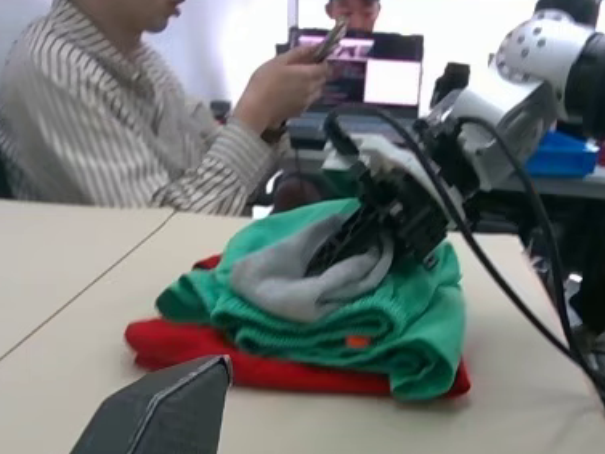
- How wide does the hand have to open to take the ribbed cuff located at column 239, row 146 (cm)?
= 8.4
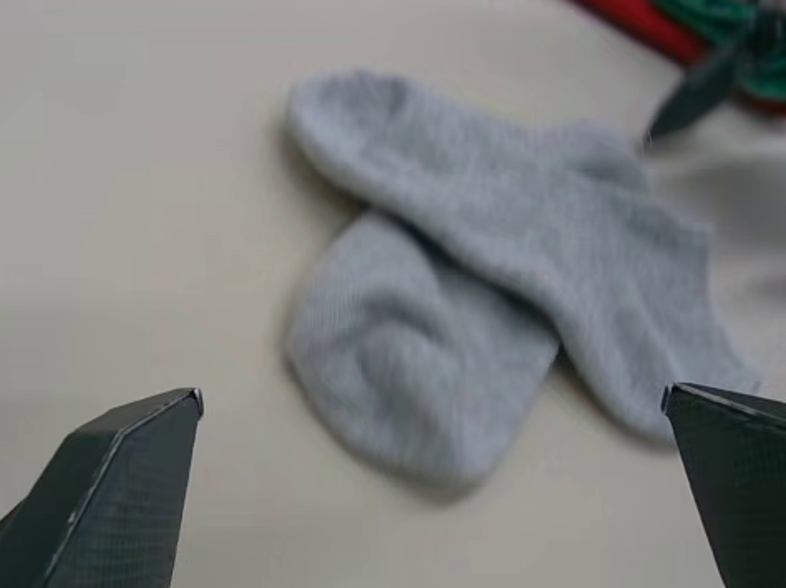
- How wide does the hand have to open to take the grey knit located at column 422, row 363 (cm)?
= 6.9
